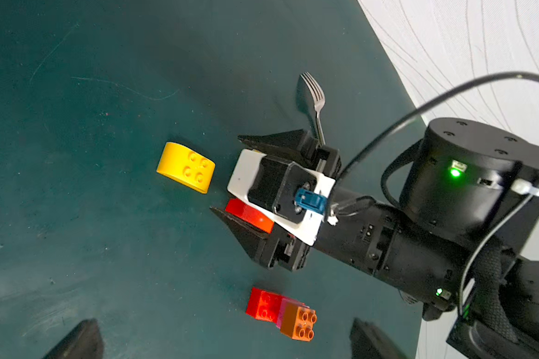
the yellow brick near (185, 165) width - 3.3 cm
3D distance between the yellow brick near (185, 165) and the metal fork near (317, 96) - 25.0 cm
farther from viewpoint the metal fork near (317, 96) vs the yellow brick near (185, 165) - The metal fork
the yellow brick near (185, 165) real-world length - 5.6 cm
